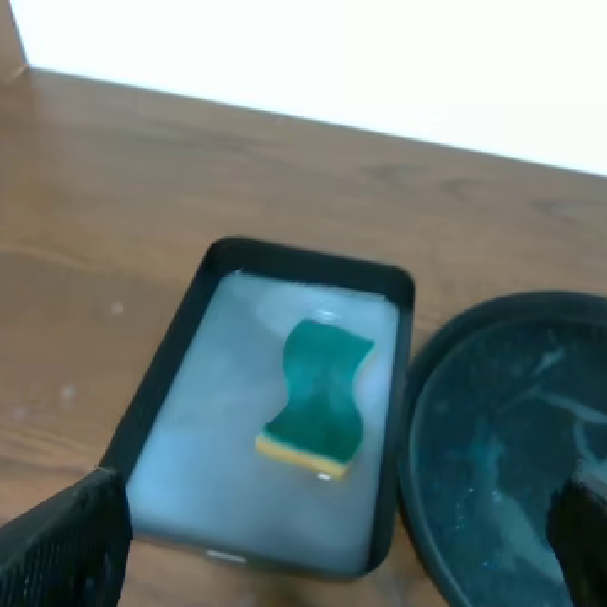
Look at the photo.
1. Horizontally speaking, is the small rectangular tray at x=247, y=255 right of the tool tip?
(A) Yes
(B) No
(B) No
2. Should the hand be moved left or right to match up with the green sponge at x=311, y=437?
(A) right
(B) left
(B) left
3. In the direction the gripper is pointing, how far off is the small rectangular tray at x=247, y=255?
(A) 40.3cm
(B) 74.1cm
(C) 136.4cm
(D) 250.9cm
(A) 40.3cm
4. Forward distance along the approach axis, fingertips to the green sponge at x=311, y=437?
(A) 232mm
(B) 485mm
(A) 232mm
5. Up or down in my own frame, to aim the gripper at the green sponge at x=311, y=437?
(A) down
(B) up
(A) down
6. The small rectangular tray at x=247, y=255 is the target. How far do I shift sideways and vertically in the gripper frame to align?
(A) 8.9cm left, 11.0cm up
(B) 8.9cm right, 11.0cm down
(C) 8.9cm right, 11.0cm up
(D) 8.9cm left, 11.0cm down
(D) 8.9cm left, 11.0cm down
